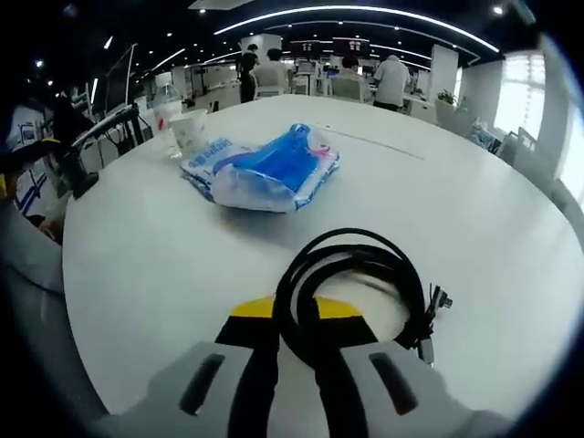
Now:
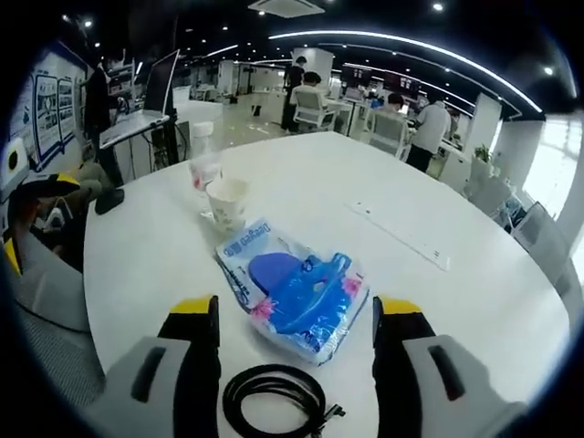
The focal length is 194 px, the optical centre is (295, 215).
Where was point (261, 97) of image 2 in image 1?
[217, 93]
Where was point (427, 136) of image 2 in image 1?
[387, 91]
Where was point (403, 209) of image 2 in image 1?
[366, 125]
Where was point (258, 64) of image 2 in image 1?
[208, 63]
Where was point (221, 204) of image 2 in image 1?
[181, 124]
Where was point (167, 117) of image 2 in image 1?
[130, 106]
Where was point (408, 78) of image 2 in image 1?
[357, 41]
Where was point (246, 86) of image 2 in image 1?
[201, 87]
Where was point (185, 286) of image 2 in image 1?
[152, 204]
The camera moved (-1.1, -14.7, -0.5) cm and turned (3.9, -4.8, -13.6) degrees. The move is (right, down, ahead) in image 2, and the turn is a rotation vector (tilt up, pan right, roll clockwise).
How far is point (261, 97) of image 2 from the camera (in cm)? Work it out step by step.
Same point in image 1: (217, 93)
Lens distortion: too large to triangulate
Depth by eye ≈ 449.4 cm
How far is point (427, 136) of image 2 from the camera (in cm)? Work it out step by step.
Same point in image 1: (387, 91)
Lens distortion: too large to triangulate
Depth by eye ≈ 191.8 cm
